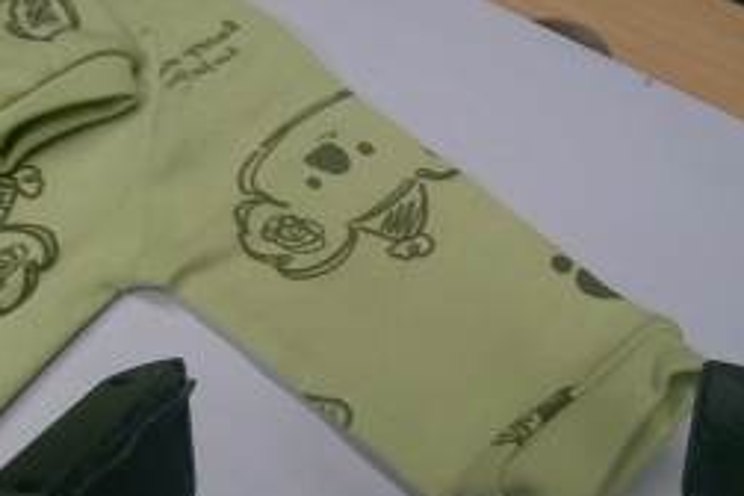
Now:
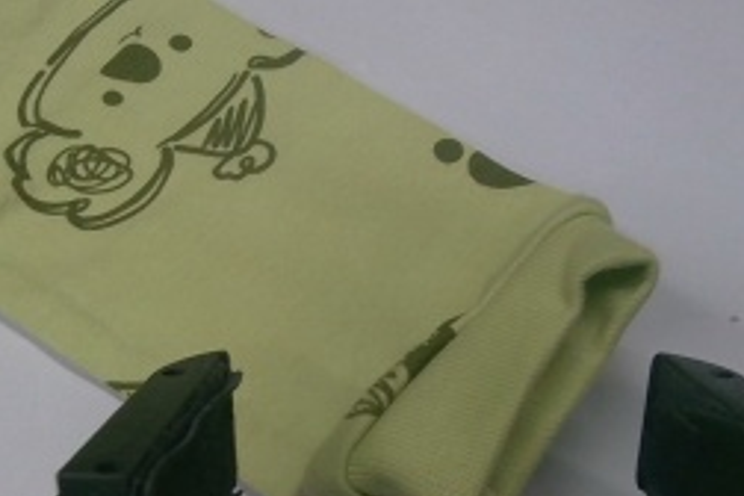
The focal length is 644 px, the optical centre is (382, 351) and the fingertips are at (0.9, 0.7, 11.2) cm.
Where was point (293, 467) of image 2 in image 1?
[445, 474]
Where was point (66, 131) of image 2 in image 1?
[278, 202]
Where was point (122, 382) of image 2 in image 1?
[315, 395]
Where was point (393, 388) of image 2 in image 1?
[530, 428]
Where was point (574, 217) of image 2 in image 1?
[659, 330]
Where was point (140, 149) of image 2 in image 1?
[332, 224]
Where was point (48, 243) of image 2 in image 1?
[263, 284]
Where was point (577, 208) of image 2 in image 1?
[661, 324]
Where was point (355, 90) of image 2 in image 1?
[495, 206]
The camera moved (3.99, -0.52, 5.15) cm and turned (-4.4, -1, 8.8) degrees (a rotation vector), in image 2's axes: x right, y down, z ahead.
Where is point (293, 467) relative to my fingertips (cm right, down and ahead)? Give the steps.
Match in image 1: (445, 474)
Lens distortion: small
With the camera's turn undone = (445, 474) rotated by (4.4, 1, -8.8) degrees = (470, 412)
Parallax in x = 470 - 293 = 177 px
Pixels from centre = 470 - 382 = 88 px
Depth = (focal length · move right - pixels from centre · move ahead) / parallax = (644 · 3.99 - 88 · 5.15) / 177 = (2569.56 - 453.2) / 177 = 2116.36 / 177 = 12.0 cm
Right of the camera = (x - centre x) · depth / focal length = (293 - 382) · 12.0 / 644 = -1.7 cm
Down from the camera = (y - centre y) · depth / focal length = (467 - 351) · 12.0 / 644 = 2.2 cm
Offset = (right, down, depth) - fingertips = (-1.7, 2.2, 12.0) - (0.9, 0.7, 11.2) = (-2.6, 1.5, 0.8) cm
Between the fingers? maybe
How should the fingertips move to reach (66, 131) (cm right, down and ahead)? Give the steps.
Match in image 1: (278, 202)
Lens distortion: small
With the camera's turn undone = (278, 202) rotated by (4.4, 1, -8.8) degrees = (262, 167)
Parallax in x = 262 - 66 = 196 px
Pixels from centre = 262 - 382 = -120 px
Depth = (focal length · move right - pixels from centre · move ahead) / parallax = (644 · 3.99 - (-120) · 5.15) / 196 = (2569.56 - (-618)) / 196 = 3187.56 / 196 = 16.3 cm
Right of the camera = (x - centre x) · depth / focal length = (66 - 382) · 16.3 / 644 = -8.0 cm
Down from the camera = (y - centre y) · depth / focal length = (131 - 351) · 16.3 / 644 = -5.6 cm
Offset = (right, down, depth) - fingertips = (-8.0, -5.6, 16.3) - (0.9, 0.7, 11.2) = (-8.9, -6.3, 5.1) cm
Between the fingers? no
